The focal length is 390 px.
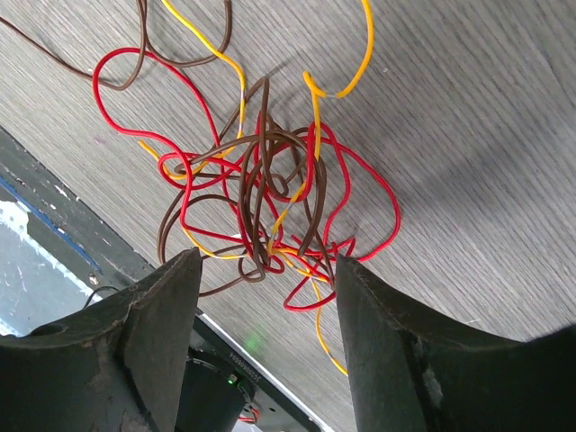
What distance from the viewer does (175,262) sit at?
0.127 metres

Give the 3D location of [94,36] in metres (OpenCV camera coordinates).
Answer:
(-0.088, -0.081, 0.171)

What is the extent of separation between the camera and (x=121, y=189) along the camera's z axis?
237mm

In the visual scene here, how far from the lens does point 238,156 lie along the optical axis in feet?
0.576

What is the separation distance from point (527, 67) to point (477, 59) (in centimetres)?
1.4

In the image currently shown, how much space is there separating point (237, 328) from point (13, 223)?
0.222m

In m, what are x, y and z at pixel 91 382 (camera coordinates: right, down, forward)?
(-0.031, 0.026, 0.060)

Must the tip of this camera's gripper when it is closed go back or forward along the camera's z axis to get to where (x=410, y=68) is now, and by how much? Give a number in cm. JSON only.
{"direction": "back", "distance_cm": 2.1}

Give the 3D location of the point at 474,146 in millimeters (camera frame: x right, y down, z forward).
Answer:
(64, -24, 135)

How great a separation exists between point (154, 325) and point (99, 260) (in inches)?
9.82

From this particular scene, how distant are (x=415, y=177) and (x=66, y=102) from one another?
18.6 centimetres

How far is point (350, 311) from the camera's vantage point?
4.63 inches

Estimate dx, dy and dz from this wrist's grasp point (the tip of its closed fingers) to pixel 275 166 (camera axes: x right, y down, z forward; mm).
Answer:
(3, -39, 26)

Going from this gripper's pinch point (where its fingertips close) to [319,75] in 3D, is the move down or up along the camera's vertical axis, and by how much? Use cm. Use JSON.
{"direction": "up", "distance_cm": 6.8}

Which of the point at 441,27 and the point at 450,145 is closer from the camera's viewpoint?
the point at 441,27

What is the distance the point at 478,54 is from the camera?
11.8cm

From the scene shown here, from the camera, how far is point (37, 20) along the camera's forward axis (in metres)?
0.179

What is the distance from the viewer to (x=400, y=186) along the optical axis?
6.17 inches

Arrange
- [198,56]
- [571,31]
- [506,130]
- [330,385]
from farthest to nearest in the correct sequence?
[330,385], [198,56], [506,130], [571,31]

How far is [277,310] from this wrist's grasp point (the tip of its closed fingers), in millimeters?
110

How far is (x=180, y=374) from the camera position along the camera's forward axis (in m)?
0.117

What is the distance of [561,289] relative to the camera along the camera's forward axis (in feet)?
0.512

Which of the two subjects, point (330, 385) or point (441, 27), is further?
point (330, 385)

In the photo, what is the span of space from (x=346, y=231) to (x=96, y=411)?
136 mm

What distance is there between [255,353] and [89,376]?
25.6 cm

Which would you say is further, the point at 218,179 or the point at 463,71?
the point at 218,179

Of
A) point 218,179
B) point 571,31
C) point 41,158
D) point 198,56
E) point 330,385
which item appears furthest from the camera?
point 330,385
